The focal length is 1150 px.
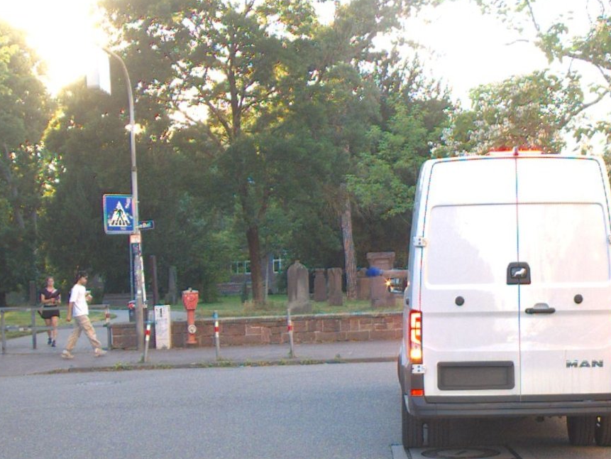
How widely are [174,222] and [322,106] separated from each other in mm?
30212

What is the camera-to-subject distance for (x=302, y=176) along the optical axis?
138 ft

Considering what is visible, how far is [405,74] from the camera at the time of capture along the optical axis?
67951 millimetres

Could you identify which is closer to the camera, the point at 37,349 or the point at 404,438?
the point at 404,438

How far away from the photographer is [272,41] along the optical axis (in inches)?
1640

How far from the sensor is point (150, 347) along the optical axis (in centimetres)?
2651

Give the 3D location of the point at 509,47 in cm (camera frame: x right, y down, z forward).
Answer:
(447, -381, 2505)

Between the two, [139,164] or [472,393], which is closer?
[472,393]

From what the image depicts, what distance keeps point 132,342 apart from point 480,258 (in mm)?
17915

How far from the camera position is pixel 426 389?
9618mm

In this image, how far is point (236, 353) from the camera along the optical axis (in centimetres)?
2428

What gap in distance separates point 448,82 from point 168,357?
1843 inches

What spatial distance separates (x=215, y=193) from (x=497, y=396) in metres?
33.2

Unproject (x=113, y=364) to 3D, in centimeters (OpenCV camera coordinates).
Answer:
(-386, 260, 2341)

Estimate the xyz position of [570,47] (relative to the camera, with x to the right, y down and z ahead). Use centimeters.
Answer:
(532, -349, 2285)

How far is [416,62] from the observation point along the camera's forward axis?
220 ft

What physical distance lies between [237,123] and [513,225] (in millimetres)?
37545

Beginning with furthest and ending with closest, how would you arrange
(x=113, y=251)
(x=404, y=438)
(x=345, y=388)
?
1. (x=113, y=251)
2. (x=345, y=388)
3. (x=404, y=438)

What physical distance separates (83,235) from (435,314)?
59865 mm

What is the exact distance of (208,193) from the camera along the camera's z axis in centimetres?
4237

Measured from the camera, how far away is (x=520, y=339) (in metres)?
9.59

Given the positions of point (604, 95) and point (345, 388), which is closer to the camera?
point (345, 388)

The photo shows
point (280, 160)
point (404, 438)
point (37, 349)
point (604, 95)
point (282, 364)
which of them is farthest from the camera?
point (280, 160)
